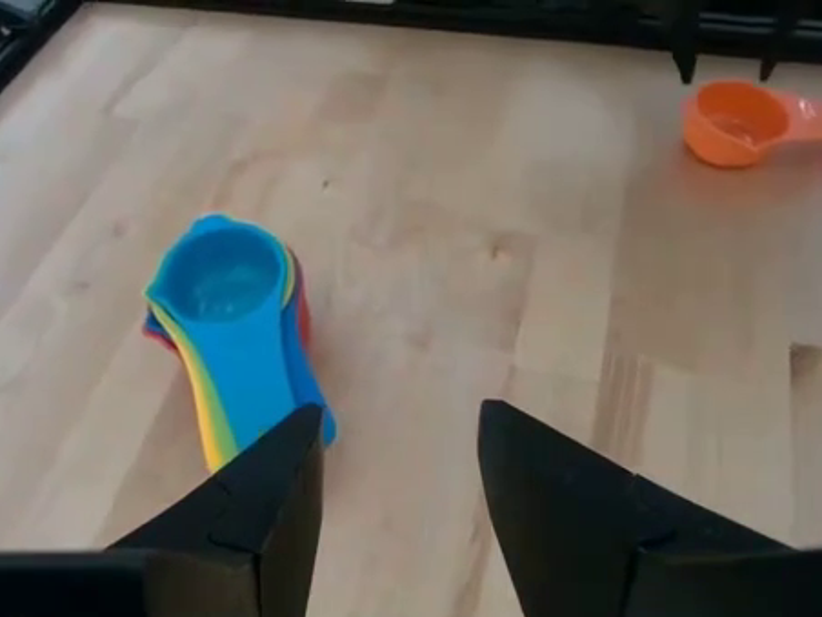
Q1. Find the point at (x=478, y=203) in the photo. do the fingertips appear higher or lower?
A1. In the photo, the fingertips appear lower than the point at (x=478, y=203).

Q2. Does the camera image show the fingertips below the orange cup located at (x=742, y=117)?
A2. Yes.

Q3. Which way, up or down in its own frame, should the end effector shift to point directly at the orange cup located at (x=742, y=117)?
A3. Move the gripper up.

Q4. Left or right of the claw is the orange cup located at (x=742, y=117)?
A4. I'm going with right.

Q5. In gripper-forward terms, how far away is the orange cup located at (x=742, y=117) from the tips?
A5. 31.3 centimeters from the fingertips.

